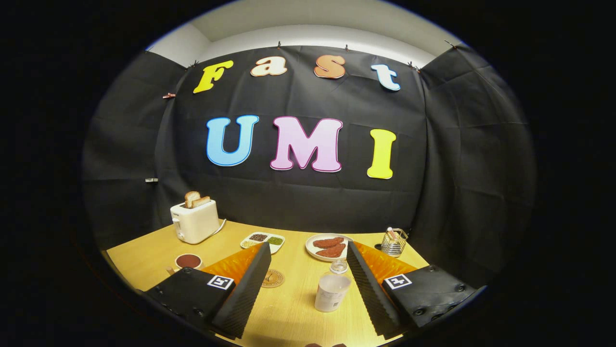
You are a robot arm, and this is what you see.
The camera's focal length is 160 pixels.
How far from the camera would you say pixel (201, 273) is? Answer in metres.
Its depth is about 0.061 m.
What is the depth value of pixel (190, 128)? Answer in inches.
Looks like 29.4 in.
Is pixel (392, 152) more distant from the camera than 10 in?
Yep
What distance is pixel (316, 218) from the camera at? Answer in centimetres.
Roughly 79.6 cm from the viewpoint.
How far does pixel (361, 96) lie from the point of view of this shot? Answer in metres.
0.763 m.
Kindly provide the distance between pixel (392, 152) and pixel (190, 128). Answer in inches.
approx 49.5 in
